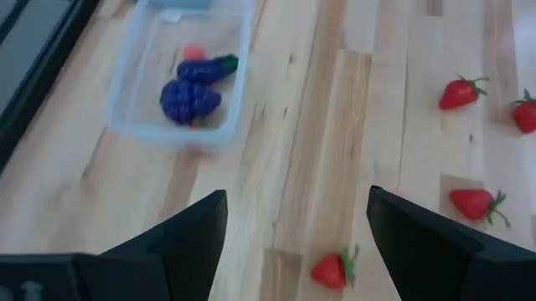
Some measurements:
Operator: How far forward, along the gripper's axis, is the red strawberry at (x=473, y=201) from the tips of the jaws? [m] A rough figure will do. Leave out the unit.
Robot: 0.14
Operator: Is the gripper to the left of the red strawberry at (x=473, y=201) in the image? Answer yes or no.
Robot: yes
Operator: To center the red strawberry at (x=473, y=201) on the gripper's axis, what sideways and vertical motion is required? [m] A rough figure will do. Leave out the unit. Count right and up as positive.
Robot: [0.19, -0.08]
